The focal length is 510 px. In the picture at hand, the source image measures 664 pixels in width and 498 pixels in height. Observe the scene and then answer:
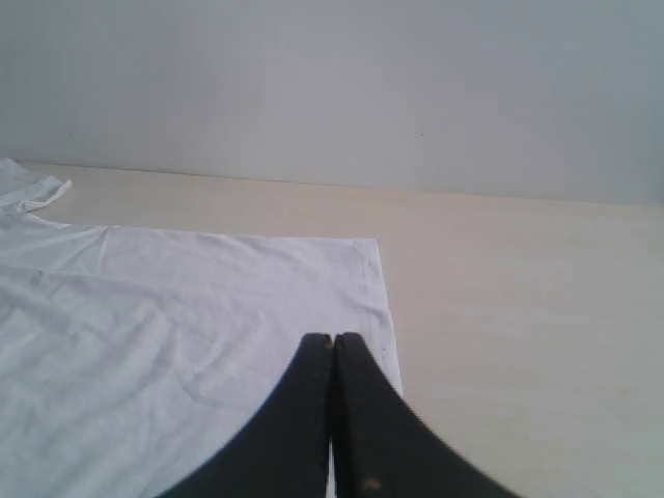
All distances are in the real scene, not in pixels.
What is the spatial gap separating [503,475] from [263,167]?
476 mm

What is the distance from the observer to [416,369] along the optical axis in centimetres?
38.7

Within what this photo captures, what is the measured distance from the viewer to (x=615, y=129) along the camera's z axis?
62.0 centimetres

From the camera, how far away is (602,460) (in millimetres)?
325

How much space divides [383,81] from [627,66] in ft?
0.892

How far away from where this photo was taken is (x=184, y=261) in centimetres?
50.3

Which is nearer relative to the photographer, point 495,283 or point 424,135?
point 495,283

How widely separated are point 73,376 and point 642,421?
0.399 metres

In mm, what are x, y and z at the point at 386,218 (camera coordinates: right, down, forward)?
(67, -14, 609)

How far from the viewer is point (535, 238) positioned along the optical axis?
58.3 centimetres

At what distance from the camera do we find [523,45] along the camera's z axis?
0.574 meters

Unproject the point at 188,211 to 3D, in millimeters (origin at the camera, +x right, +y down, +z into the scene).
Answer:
(-166, -23, 599)

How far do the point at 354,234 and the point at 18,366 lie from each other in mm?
333

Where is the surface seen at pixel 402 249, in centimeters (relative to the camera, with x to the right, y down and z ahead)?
(7.6, 2.0, 54.5)

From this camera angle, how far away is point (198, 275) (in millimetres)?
483

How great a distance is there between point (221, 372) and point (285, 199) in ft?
0.989

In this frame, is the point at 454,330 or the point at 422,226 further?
the point at 422,226

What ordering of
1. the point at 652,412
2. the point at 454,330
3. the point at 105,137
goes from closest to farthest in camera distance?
the point at 652,412 < the point at 454,330 < the point at 105,137

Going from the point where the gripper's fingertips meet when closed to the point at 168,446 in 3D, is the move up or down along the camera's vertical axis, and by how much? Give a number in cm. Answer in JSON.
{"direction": "down", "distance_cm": 10.2}

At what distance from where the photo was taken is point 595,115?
613 mm

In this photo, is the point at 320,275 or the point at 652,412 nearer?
the point at 652,412

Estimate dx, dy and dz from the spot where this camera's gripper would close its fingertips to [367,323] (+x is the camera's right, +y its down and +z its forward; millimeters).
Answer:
(32, 47, 313)

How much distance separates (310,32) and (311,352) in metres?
0.540

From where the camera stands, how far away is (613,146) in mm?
633

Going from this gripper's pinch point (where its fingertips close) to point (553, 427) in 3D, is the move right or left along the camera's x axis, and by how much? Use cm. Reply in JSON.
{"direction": "right", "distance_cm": 15.0}

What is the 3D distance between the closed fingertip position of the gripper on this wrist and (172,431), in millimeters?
251

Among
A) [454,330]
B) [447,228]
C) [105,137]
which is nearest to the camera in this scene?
[454,330]
